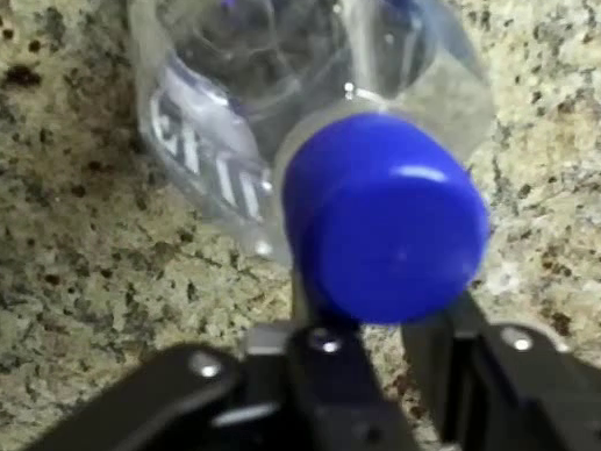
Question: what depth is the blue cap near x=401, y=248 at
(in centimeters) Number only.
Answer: 13

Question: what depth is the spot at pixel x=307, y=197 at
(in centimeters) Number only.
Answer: 13

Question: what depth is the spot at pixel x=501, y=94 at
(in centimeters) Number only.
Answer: 33

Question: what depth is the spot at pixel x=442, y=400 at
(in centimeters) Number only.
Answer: 15

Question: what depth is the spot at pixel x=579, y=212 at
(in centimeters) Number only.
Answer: 34

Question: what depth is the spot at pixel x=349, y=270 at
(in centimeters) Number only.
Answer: 13

